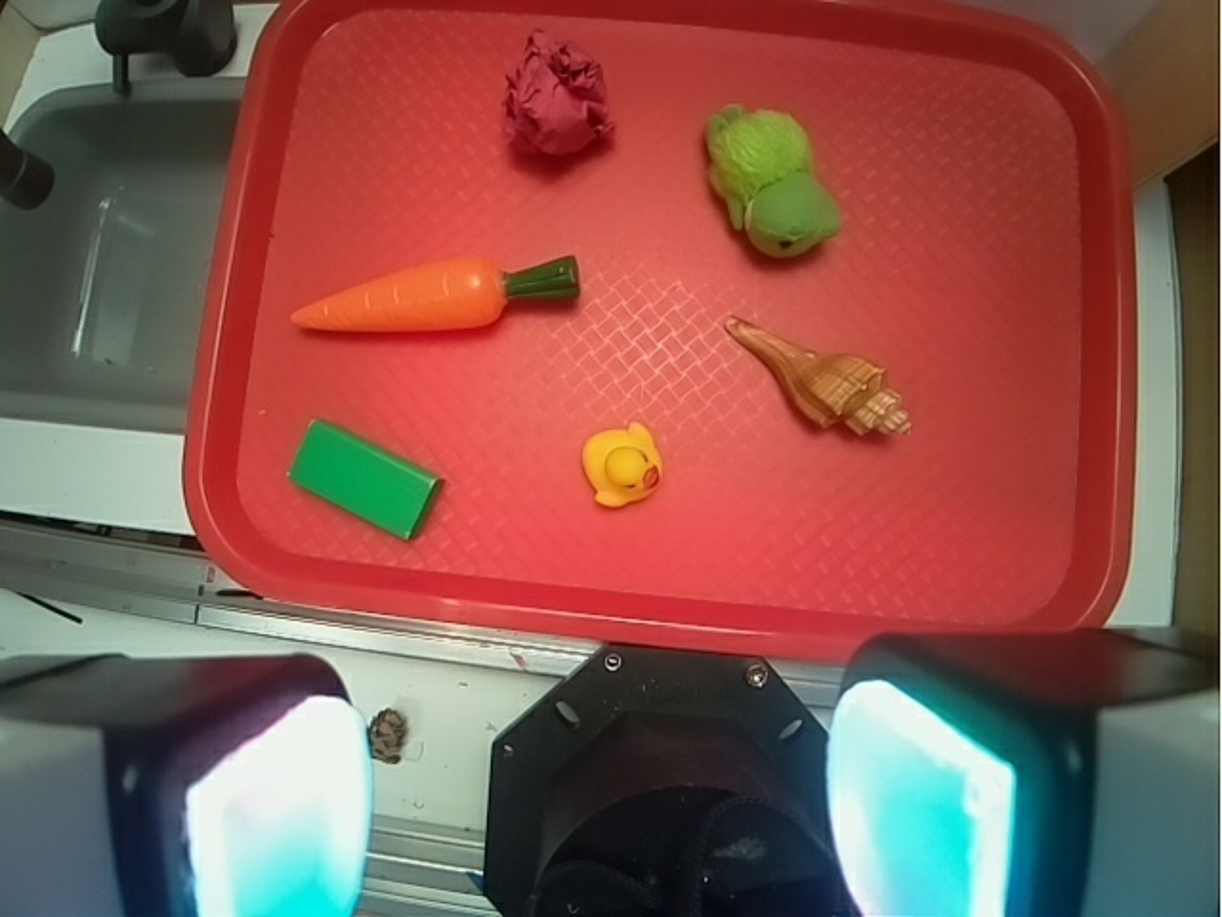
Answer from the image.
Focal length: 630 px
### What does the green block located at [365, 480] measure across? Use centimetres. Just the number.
3.1

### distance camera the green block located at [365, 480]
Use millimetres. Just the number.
270

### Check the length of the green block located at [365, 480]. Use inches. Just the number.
2.5

